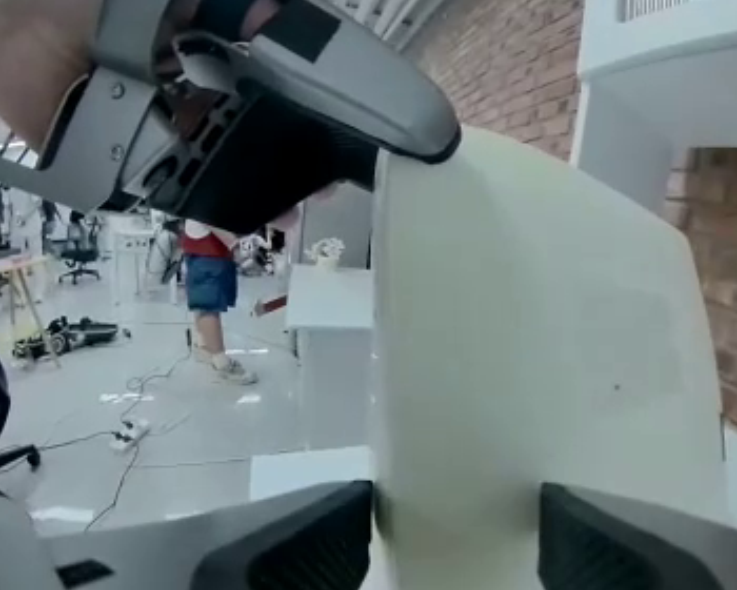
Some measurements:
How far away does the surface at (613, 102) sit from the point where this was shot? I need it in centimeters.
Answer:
Around 32.5 centimeters.
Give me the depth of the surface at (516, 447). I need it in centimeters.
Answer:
It's about 9.1 centimeters away.
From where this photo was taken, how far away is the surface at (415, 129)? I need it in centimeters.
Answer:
That's 10.9 centimeters.
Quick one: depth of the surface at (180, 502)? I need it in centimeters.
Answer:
104.0 centimeters.
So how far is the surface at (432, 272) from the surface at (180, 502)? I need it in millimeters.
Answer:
1437 millimeters
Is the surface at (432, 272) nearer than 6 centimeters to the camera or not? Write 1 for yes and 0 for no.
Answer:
0
